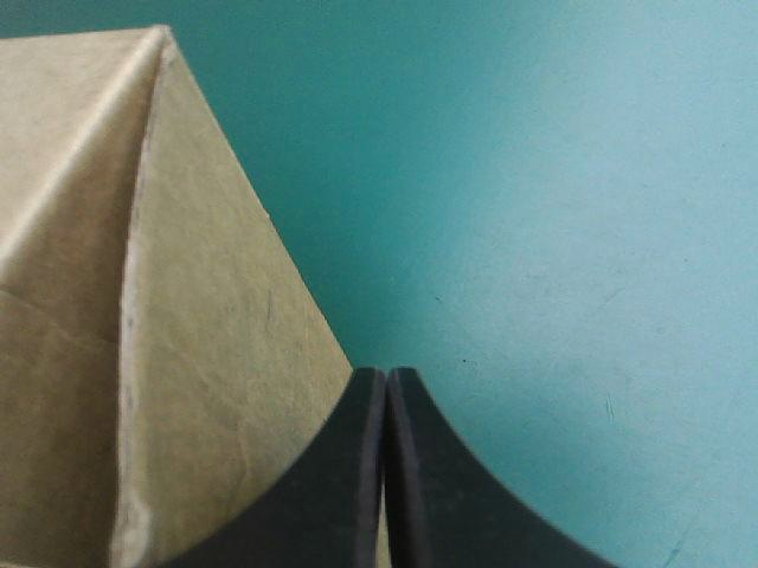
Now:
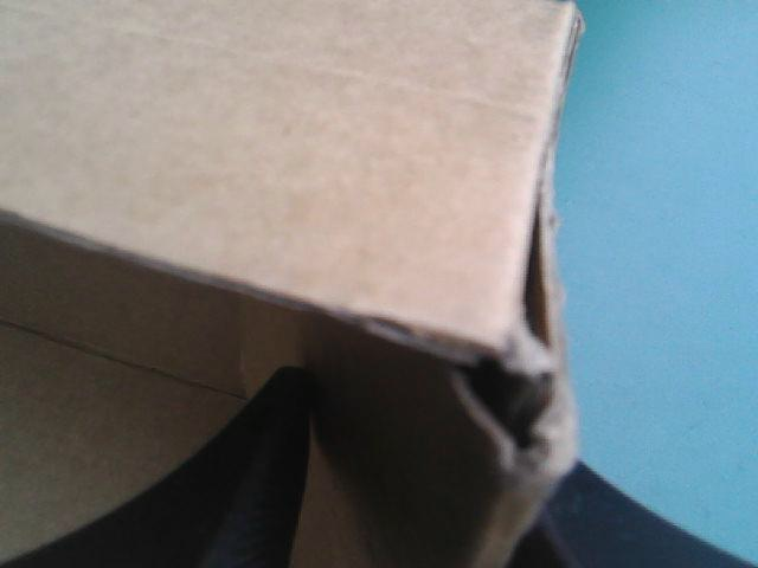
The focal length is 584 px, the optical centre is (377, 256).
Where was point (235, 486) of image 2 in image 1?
on the gripper
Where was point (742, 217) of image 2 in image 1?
[662, 65]
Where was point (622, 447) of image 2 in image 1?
[545, 345]
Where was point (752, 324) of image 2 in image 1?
[676, 187]
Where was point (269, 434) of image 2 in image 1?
on the gripper
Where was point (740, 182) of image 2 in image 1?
[659, 24]
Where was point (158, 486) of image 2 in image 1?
on the gripper
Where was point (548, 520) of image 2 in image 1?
on the gripper
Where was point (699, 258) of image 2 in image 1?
[615, 128]
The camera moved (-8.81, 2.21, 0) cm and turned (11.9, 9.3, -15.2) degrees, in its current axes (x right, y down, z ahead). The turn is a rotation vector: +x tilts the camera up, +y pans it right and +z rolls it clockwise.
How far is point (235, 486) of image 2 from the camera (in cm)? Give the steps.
Same point in image 1: it moves with the camera, so can't triangulate
Depth by eye ≈ 7.6 cm
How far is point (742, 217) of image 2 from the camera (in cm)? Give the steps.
Same point in image 1: (662, 65)
Lens distortion: small
Corrected for the turn = (662, 65) rotated by (-11.9, -9.3, 15.2) degrees = (567, 260)
Parallax in x = 567 - 742 = -175 px
Pixels from centre = 567 - 377 = 190 px
Depth = (focal length × move right - pixels from centre × move ahead) / parallax = (584 × (-8.81) - 190 × 0) / (-175) = (-5145.04 - 0) / (-175) = -5145.04 / (-175) = 29.4 cm
